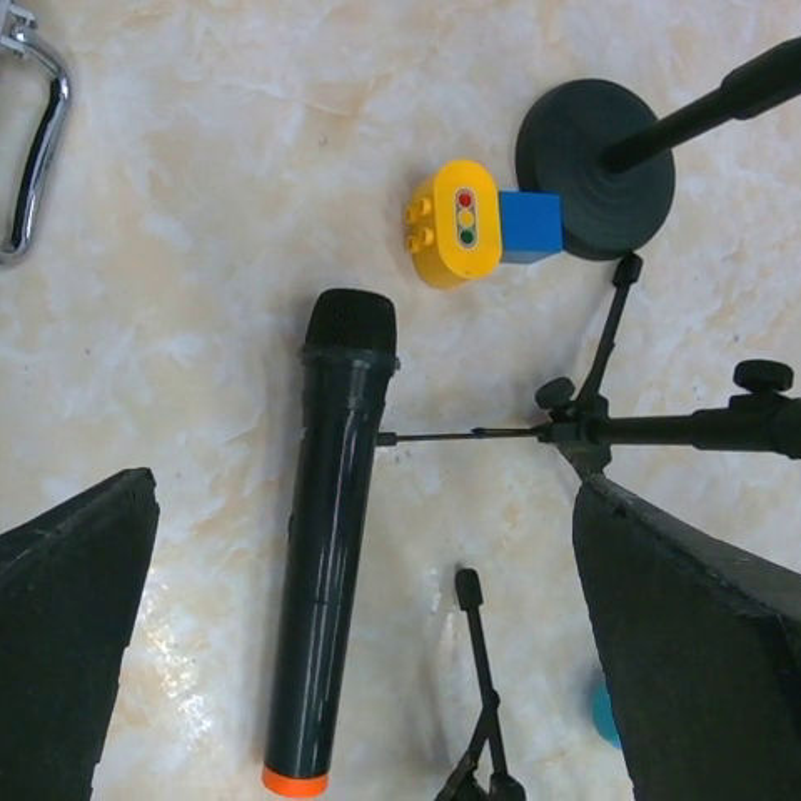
How far must I translate sideways so my jaws align with the black microphone located at (347, 351)?

0.005 m to the left

Compute the distance along the gripper's forward axis from the finger tips to the black microphone located at (347, 351).

0.153 m

